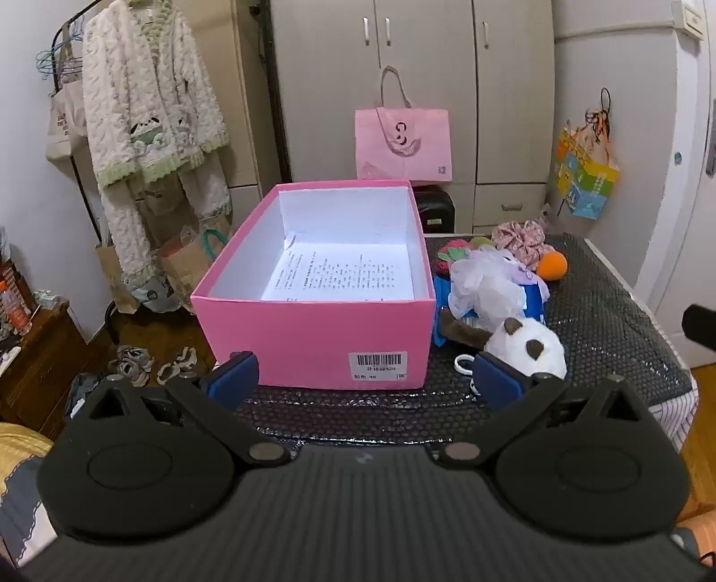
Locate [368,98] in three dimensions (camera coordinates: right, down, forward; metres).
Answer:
(0.023, -0.616, 1.037)

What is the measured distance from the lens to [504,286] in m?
0.30

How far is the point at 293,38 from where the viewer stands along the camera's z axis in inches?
35.72

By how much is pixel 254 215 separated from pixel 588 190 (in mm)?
931

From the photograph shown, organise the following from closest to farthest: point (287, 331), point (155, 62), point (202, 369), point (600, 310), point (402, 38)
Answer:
1. point (287, 331)
2. point (600, 310)
3. point (155, 62)
4. point (402, 38)
5. point (202, 369)

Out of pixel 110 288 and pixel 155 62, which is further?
pixel 110 288

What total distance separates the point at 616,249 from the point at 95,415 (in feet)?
3.76

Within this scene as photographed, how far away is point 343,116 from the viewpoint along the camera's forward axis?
106.8cm

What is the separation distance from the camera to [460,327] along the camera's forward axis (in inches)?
12.90

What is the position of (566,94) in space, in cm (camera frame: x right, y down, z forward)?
(78.8, -70.4, 96.4)

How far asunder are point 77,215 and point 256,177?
868mm

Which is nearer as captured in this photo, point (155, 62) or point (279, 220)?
point (279, 220)

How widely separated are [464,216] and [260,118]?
36.81 inches

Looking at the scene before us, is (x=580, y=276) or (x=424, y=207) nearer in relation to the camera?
(x=580, y=276)

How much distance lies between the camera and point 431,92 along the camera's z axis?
1.03 m

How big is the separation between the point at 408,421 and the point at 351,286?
21.6cm

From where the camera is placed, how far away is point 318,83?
3.285ft

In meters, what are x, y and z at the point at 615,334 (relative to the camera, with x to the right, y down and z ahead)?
(0.316, 0.072, 0.323)

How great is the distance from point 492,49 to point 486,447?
1.30m

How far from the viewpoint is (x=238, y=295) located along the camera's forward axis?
0.36 meters

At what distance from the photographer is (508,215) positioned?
1.31 meters

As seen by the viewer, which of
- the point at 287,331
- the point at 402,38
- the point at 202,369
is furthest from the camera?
the point at 202,369

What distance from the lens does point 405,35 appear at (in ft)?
3.00
